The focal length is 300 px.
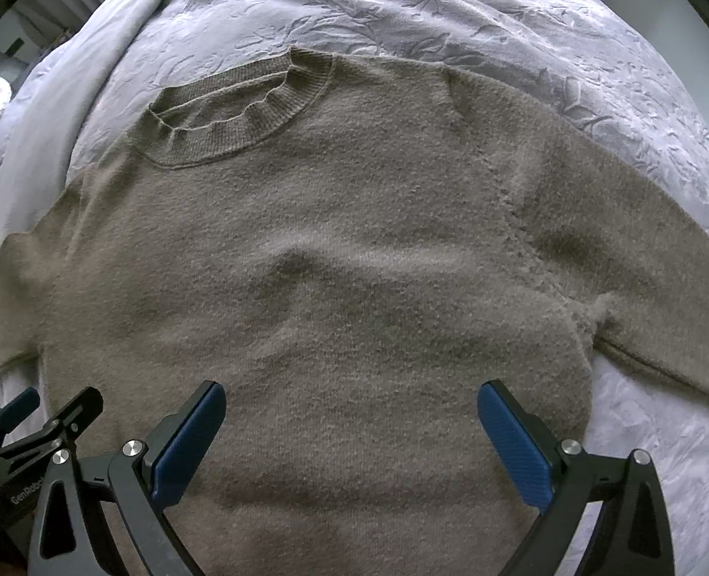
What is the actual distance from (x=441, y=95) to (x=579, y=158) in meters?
0.101

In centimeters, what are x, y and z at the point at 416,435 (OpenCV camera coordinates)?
(3.0, 7.2, 13.2)

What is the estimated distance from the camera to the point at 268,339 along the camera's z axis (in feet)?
0.482

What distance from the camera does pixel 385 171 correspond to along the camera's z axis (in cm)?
16.0

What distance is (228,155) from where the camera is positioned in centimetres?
17.4

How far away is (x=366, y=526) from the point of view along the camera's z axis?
0.122 m

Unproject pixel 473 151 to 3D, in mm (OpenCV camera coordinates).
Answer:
(71, -82, 157)

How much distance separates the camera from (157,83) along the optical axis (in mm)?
216

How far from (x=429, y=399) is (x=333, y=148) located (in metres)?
0.149

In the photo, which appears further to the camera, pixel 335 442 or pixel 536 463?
pixel 335 442

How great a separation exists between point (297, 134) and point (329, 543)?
0.244 meters

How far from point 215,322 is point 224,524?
122mm

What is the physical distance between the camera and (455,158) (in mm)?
157

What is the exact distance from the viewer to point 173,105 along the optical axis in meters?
0.185

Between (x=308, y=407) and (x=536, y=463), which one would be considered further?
(x=308, y=407)

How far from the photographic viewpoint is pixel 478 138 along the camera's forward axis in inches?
6.22

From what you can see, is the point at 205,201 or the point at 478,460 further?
the point at 205,201

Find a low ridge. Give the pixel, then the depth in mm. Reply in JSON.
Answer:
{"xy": [309, 258], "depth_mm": 153}
